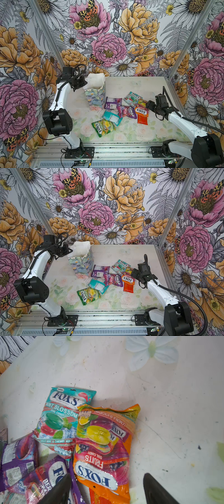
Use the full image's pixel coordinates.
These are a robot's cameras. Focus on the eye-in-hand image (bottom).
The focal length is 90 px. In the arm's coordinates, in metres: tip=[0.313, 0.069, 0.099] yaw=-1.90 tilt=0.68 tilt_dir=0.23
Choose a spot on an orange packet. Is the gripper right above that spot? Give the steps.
Orange packet: pixel (103, 452)
Where the gripper would land: (121, 462)
Gap right in the image ≈ -0.031 m
Gap up in the image ≈ 0.011 m
Image right, in the arm's axes = (cos(yaw), sin(yaw)) = (cos(-1.90), sin(-1.90)) = (-0.323, -0.946)
Image up, in the arm's axes = (-sin(yaw), cos(yaw)) = (0.946, -0.323)
Move = gap right × image right + gap up × image up = -0.031 × (-0.323, -0.946) + 0.011 × (0.946, -0.323) = (0.020, 0.026) m
New position = tip + move = (0.313, 0.069) + (0.020, 0.026) = (0.333, 0.095) m
Length of the move = √(0.020² + 0.026²) = 0.033 m
Lined up (within 0.02 m)? 0.033 ≥ 0.02, so no
